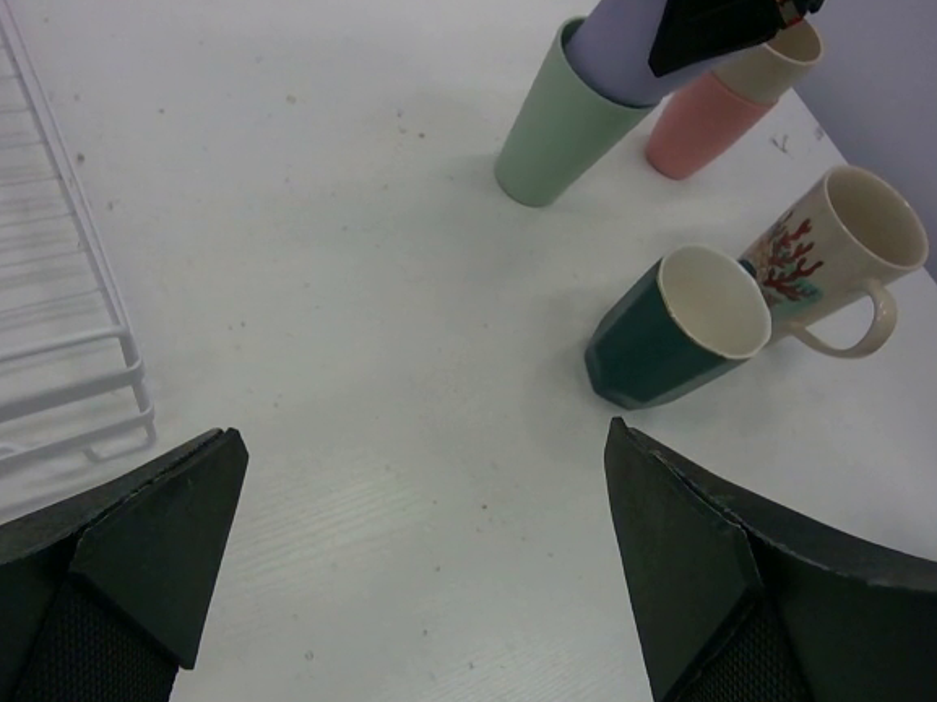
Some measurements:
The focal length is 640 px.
(1) How far from the tips of my gripper is the dark green mug @ x=692, y=320, in mm? Answer in a sentence.
Solution: The straight-line distance between the gripper tips and the dark green mug @ x=692, y=320 is 315 mm.
(2) find the forward offset of the dish rack @ x=31, y=361 from the fingertips along the gripper's pointing direction
(in mm) Answer in a sentence.
Solution: Measured along the approach axis, the fingertips are short of the dish rack @ x=31, y=361 by 159 mm.
(3) Q: lateral offset of the dish rack @ x=31, y=361 from the end effector's fingertips. (in mm) Answer in a sentence.
Solution: To be in line with the dish rack @ x=31, y=361, the fingertips should slide 227 mm to the left.
